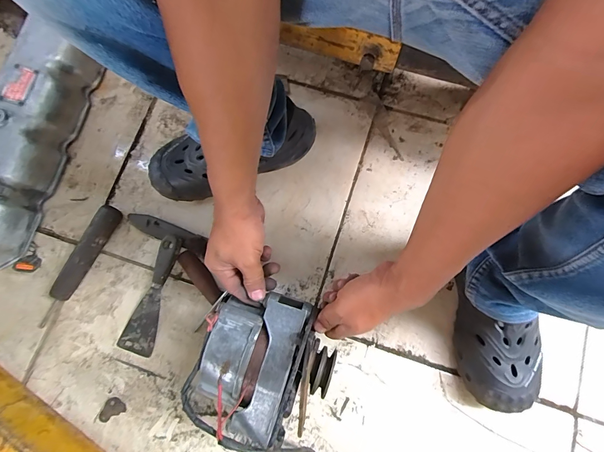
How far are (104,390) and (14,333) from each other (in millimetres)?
173

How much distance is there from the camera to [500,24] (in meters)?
0.231

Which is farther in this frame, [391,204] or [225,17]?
[391,204]

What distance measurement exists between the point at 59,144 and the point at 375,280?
1.932 ft

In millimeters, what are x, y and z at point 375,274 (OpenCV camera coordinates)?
(75, 50, 336)

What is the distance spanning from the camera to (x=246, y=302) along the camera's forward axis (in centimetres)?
39.3

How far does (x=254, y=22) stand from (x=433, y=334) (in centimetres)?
46.6

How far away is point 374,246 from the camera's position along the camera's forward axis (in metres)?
0.538

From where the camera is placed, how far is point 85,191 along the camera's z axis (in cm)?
56.8

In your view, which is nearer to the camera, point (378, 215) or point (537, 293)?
point (537, 293)

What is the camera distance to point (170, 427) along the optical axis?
478 millimetres

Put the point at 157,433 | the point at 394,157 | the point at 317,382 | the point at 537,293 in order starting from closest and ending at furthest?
the point at 537,293 → the point at 317,382 → the point at 157,433 → the point at 394,157

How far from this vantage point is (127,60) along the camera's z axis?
30.2cm

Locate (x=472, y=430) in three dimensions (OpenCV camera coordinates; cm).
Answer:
(24.2, 29.0, 46.3)

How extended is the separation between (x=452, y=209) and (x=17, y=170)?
0.630 metres

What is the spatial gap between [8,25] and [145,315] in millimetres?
631

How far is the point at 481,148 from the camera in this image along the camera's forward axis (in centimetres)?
22.3

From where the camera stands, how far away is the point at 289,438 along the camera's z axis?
47.1 centimetres

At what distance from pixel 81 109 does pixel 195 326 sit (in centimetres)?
44.5

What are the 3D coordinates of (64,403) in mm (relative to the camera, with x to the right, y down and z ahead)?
(-356, 267, 489)

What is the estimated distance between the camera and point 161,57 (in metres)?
0.311

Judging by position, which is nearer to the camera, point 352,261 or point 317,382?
point 317,382

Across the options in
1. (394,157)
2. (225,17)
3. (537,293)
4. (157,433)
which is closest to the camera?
(225,17)
